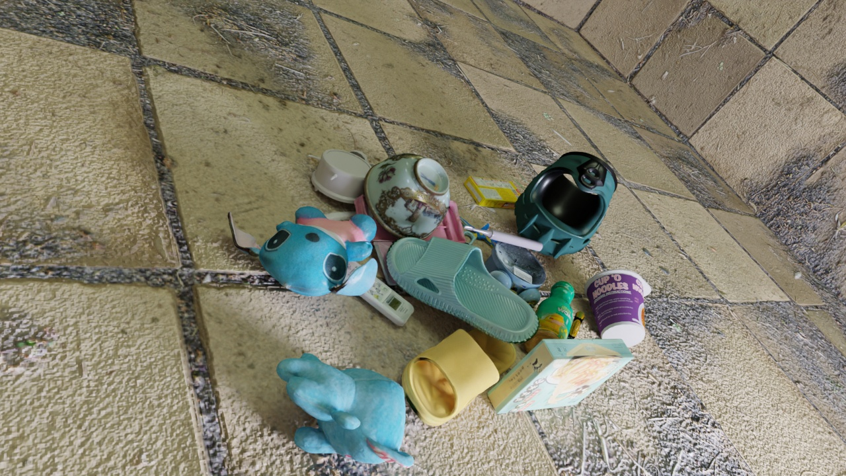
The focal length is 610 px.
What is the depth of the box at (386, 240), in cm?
108.9
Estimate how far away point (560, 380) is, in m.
0.911
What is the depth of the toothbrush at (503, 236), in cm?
115.5
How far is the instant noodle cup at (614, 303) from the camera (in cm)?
122.2
